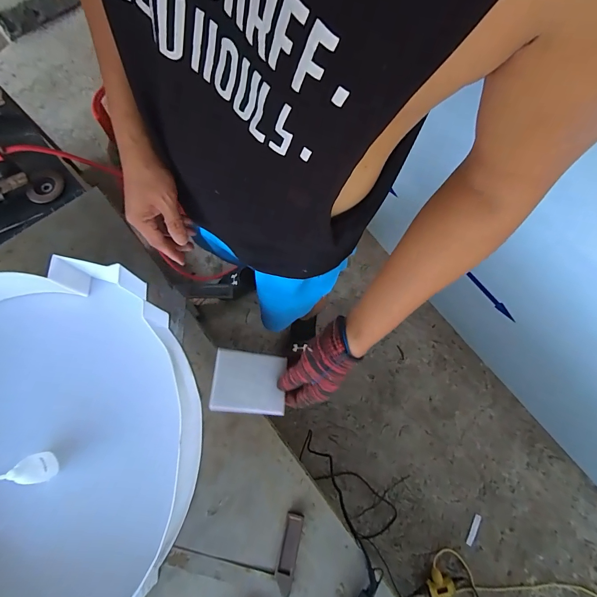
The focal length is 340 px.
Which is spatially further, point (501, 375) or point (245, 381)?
point (501, 375)

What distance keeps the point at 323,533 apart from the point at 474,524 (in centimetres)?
98.8

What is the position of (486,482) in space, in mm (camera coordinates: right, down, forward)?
(687, 674, 1250)

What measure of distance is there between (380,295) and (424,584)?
48.46 inches

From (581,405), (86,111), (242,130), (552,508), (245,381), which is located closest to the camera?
(242,130)

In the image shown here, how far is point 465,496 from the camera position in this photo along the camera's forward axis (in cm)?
123.9

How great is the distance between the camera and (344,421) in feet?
4.257

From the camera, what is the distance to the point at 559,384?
1156mm

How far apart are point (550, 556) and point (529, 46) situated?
64.68 inches

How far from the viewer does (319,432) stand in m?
1.287

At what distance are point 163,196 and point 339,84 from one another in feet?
0.989

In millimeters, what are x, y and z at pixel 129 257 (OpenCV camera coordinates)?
(-330, -79, 668)

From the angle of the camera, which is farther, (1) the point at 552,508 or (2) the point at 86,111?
(2) the point at 86,111

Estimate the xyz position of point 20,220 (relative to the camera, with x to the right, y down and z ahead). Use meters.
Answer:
(-0.729, -0.204, 0.897)

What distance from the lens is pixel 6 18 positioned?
1.921m

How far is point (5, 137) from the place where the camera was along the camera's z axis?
0.977 meters

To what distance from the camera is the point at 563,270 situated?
130.4 centimetres

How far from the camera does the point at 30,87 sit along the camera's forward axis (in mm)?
1861

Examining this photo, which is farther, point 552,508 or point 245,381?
point 552,508

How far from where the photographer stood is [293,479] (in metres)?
0.562

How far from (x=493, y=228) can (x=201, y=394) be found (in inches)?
19.70

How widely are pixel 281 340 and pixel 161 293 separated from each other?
0.753 m

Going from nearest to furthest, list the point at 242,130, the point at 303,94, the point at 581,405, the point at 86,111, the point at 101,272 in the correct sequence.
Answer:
the point at 303,94
the point at 242,130
the point at 101,272
the point at 581,405
the point at 86,111
